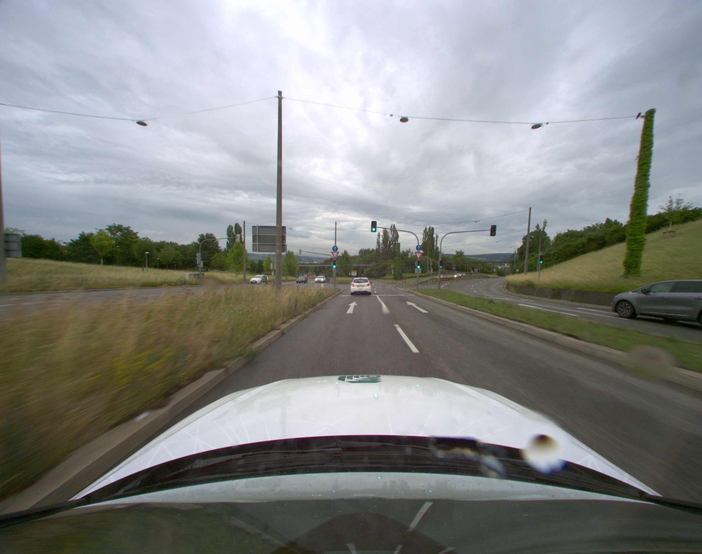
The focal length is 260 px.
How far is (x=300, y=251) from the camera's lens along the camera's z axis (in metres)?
48.4

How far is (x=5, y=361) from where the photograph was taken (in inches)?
114

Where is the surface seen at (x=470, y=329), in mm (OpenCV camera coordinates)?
(3248, 1503, 7448)

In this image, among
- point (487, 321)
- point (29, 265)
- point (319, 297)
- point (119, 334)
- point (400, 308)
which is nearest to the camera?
point (119, 334)

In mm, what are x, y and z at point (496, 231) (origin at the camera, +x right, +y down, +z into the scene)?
(13388, -4091, 25066)

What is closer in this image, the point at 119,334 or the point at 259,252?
the point at 119,334

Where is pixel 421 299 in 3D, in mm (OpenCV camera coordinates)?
(4307, 1544, 17305)

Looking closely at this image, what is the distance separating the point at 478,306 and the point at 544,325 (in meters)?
4.22

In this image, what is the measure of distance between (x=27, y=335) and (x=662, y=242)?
3678cm

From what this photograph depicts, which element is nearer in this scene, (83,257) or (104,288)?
(104,288)

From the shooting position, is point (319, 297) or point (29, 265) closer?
point (319, 297)

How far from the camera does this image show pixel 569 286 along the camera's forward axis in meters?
20.5

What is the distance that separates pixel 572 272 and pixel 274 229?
80.5 ft

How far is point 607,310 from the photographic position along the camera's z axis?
14035 mm

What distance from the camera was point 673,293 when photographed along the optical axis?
9198 mm

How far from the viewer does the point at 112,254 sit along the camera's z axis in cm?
6481

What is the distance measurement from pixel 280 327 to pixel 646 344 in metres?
7.86

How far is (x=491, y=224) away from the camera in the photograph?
24803 millimetres

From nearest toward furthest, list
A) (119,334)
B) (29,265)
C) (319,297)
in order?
(119,334) < (319,297) < (29,265)

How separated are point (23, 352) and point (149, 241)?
59952 mm

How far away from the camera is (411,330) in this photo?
7403 millimetres

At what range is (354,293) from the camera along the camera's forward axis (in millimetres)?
21090

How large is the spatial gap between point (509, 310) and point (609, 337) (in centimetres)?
438
